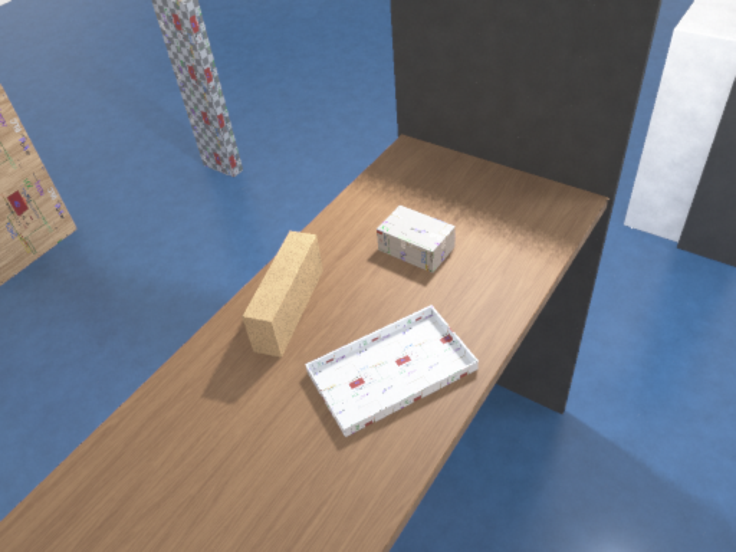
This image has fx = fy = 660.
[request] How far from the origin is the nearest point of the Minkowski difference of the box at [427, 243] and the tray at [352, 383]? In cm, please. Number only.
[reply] 10.7
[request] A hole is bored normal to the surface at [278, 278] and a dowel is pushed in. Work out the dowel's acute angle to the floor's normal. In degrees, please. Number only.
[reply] 0
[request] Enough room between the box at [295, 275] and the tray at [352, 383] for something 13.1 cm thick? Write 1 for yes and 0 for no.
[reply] 0
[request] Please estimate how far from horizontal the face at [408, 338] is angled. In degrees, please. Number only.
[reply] 0
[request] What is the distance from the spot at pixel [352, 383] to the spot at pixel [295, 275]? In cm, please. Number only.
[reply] 22.6
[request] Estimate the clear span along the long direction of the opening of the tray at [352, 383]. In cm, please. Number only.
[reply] 25.7
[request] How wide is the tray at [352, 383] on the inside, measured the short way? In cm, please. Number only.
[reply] 14.8
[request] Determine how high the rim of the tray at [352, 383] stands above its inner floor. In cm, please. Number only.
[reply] 2.1
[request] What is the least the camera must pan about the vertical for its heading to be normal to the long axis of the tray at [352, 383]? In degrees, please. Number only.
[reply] 28
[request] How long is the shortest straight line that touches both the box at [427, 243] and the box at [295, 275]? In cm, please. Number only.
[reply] 12.6
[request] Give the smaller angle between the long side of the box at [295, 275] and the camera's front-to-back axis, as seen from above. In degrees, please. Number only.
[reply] 22
